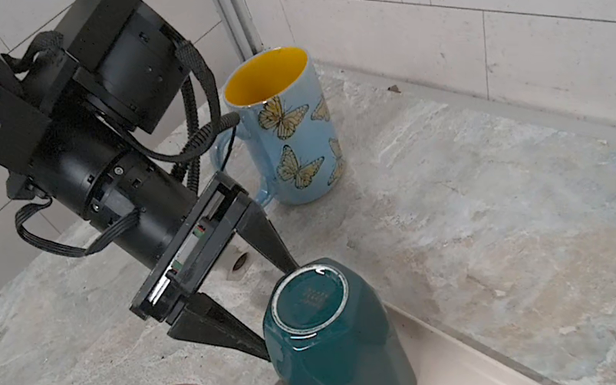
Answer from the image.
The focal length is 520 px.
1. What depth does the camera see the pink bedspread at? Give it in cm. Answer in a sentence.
I can't find the pink bedspread in this picture.
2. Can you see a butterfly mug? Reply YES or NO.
YES
